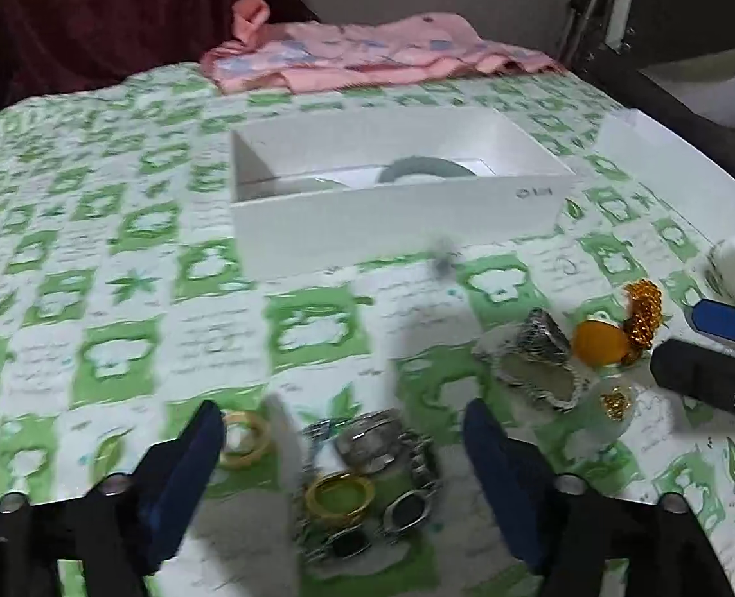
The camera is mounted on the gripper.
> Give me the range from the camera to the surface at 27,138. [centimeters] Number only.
33.7
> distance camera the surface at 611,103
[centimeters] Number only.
45.1
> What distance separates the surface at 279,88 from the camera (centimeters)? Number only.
36.6
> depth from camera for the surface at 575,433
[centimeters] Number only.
13.9
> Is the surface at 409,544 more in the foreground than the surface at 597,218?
Yes
